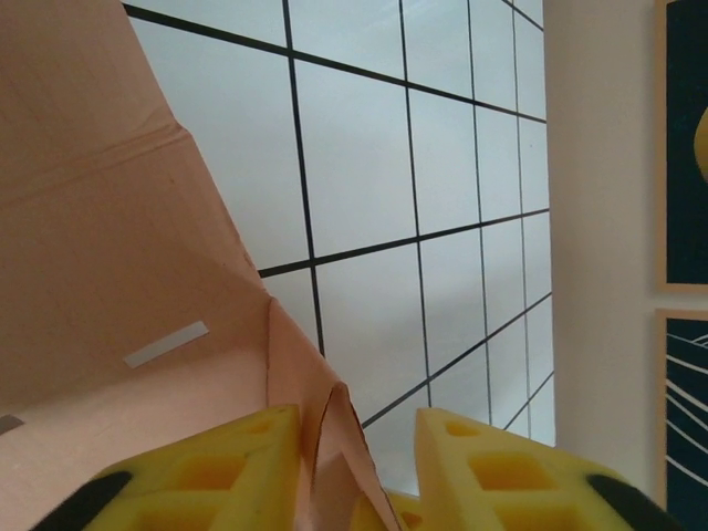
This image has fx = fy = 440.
The paper box at (123, 254) has a depth from the camera of 11.8 cm.
Measured from the camera, the surface at (363, 34) is 24.6 cm away.
The paper box at (123, 254) lies at a distance from the surface at (63, 388) of about 3.8 cm.
The front-to-back separation from the surface at (313, 280) back to the surface at (493, 304) is 17.3 cm.
